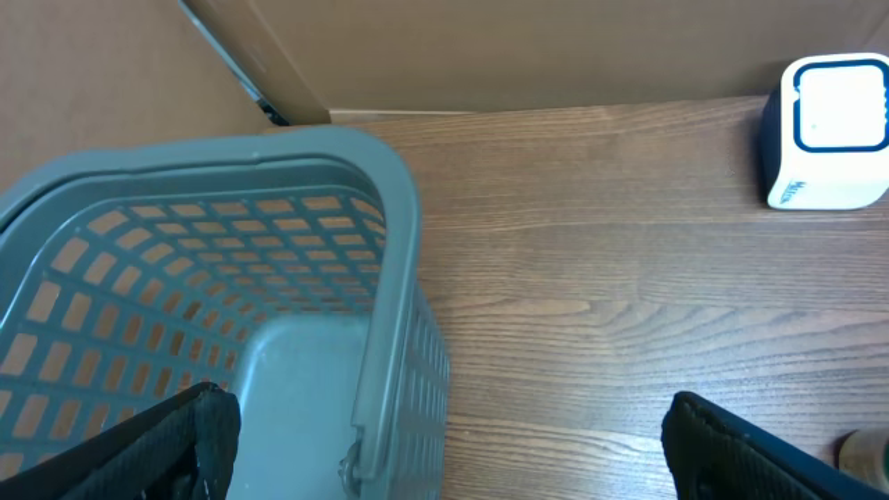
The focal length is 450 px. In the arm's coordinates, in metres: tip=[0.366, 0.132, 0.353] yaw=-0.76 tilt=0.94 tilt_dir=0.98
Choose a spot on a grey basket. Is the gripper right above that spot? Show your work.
Grey basket: pixel (199, 270)
Spot straight below the gripper: (532, 463)
Offset right in the image ≈ -0.274 m
Offset up in the image ≈ 0.152 m
Image right, in the arm's axes = (cos(yaw), sin(yaw)) = (cos(-0.76), sin(-0.76)) = (0.725, -0.689)
Image up, in the arm's axes = (-sin(yaw), cos(yaw)) = (0.689, 0.725)
Move = offset right × image right + offset up × image up = -0.274 × (0.725, -0.689) + 0.152 × (0.689, 0.725) = (-0.094, 0.299) m
Target = tip + move = (0.366, 0.132) + (-0.094, 0.299) = (0.272, 0.431) m
Distance to move = √((-0.094)² + 0.299²) = 0.313 m
Lined up (within 0.02 m)? 0.313 ≥ 0.02, so no
